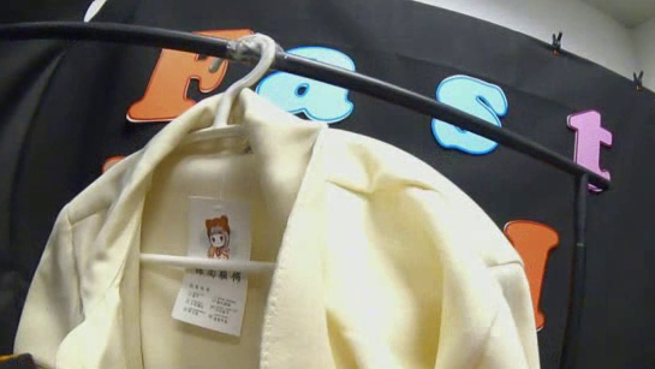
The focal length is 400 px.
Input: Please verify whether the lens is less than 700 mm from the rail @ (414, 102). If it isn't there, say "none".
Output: Yes
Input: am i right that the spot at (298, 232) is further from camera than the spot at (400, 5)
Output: No
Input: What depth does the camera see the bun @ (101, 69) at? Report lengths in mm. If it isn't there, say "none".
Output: none
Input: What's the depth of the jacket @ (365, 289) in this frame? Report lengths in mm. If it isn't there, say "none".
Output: 142 mm
